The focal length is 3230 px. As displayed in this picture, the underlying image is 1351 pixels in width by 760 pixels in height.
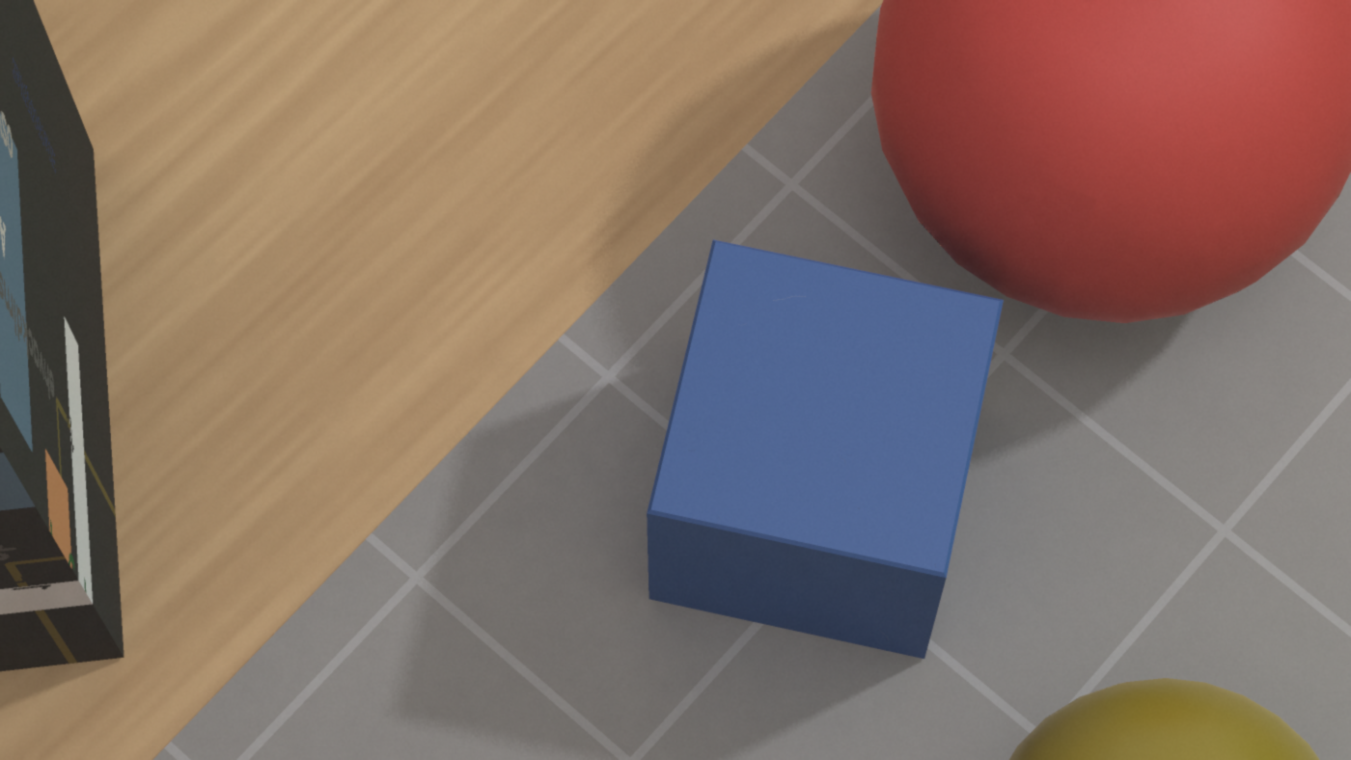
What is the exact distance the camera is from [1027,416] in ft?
1.78

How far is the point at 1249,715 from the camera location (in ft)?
1.57

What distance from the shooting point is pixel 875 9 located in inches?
22.51

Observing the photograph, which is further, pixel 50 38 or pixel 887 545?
pixel 50 38

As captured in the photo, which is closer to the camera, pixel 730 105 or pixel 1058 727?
pixel 1058 727

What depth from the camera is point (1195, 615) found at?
532 millimetres

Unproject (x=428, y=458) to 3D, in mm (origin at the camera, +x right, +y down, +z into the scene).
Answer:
(-41, 13, 542)

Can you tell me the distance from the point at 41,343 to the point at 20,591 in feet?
0.13

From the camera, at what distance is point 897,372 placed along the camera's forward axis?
497mm

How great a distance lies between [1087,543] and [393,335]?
122mm

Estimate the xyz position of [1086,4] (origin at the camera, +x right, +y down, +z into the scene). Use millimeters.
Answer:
(62, -57, 490)

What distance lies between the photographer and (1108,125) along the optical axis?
0.49 metres

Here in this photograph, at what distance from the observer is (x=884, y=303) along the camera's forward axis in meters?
0.50

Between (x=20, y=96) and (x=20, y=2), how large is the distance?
1.9 centimetres

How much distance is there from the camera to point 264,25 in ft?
1.87

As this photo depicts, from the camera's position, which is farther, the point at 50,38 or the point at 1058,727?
the point at 50,38

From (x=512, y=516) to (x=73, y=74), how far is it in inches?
4.47
